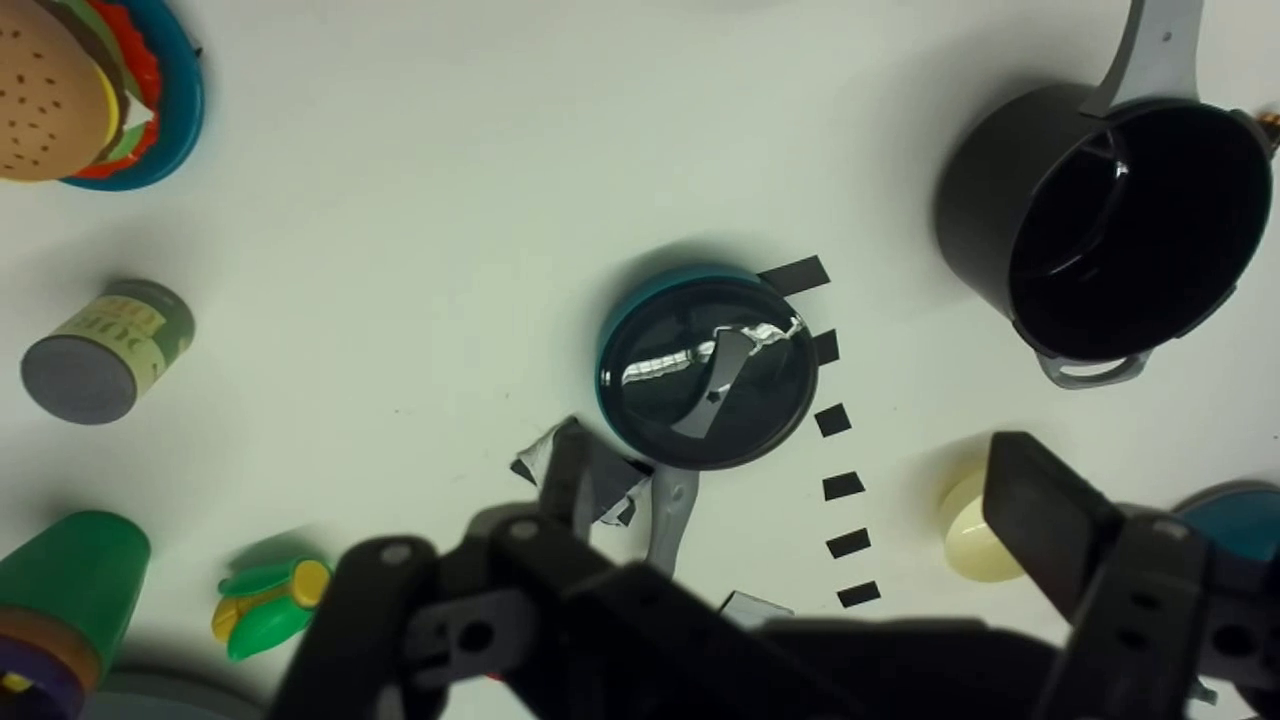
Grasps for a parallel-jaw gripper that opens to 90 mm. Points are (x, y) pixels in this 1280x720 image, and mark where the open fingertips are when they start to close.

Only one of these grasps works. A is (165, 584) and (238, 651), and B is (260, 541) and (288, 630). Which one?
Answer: B

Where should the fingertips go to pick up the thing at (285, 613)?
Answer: [[248, 553], [300, 619]]

